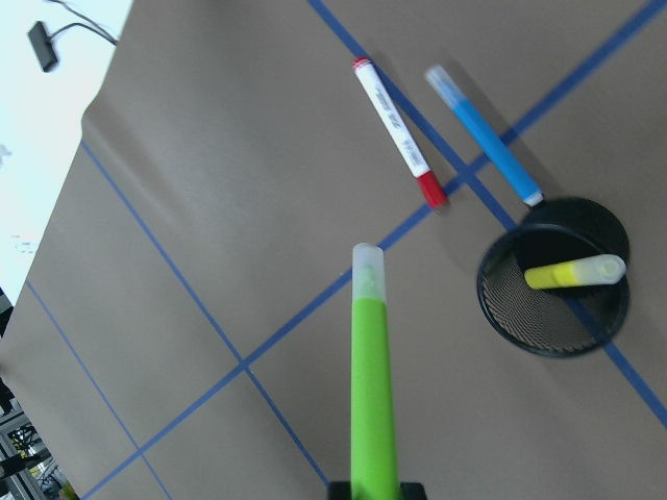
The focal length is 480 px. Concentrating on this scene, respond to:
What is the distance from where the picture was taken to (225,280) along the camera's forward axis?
0.632m

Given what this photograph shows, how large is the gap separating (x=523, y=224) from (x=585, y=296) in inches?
2.84

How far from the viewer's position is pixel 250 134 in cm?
55.4

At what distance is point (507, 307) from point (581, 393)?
0.311ft

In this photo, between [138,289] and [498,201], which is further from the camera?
[138,289]

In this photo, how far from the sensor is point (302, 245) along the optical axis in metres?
0.543

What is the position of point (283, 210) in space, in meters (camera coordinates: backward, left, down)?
(-0.548, 0.057, -0.043)

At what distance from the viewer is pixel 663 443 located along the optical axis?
37.0 cm

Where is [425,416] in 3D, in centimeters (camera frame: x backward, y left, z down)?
(-49.2, -9.4, 17.2)

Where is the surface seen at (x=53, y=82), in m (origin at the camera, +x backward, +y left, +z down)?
(-0.816, 0.477, -0.282)

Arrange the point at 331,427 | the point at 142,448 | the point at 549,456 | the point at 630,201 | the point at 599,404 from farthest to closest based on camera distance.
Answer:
the point at 142,448 → the point at 331,427 → the point at 549,456 → the point at 599,404 → the point at 630,201

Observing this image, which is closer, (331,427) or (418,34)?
(418,34)

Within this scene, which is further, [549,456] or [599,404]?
[549,456]

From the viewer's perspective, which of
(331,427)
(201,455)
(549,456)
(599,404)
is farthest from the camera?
(201,455)

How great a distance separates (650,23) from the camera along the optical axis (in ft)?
1.060

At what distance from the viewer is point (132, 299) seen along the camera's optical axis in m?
0.774

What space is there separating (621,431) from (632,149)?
224mm

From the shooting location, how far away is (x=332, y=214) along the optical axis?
50.9 centimetres

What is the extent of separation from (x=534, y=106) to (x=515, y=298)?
0.154 metres

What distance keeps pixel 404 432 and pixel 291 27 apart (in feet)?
1.440

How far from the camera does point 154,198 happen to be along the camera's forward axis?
0.683 meters

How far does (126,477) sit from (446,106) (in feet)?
2.936

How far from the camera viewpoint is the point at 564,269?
336 millimetres
